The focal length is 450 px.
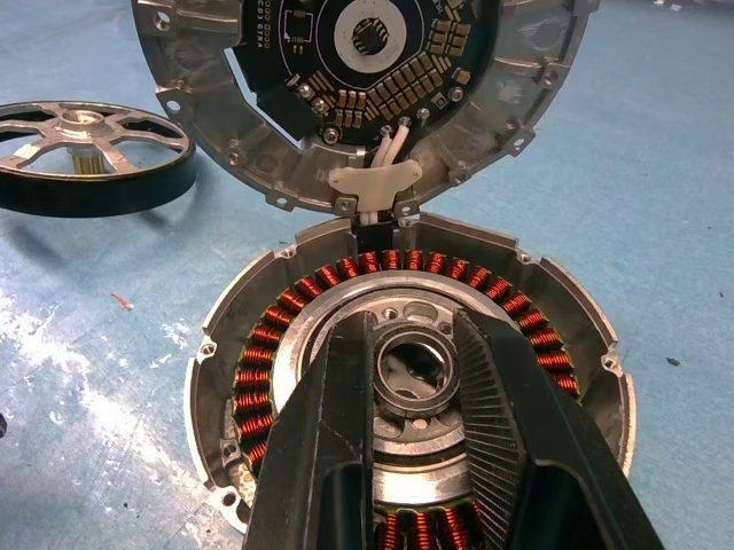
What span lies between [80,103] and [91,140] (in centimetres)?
4.9

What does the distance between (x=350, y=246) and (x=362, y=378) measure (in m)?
0.064

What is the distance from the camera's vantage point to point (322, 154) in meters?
0.116

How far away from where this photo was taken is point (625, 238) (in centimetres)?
16.7

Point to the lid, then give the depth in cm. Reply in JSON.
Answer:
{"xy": [343, 80], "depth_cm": 10.6}

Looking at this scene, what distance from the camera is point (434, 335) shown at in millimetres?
105

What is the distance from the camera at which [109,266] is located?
169 millimetres

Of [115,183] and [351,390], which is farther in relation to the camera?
[115,183]

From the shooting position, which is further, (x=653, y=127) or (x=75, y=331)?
(x=653, y=127)

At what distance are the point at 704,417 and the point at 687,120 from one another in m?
0.163

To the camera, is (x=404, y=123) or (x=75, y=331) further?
(x=75, y=331)

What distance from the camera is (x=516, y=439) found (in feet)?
0.210

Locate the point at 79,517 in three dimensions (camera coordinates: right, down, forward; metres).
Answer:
(-0.070, 0.060, 0.112)

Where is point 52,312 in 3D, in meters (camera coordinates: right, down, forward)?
(-0.108, 0.013, 0.156)

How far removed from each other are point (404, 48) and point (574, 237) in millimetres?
103

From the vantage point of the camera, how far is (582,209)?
179mm

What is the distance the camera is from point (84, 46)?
31.5 centimetres

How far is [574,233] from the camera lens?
0.560ft
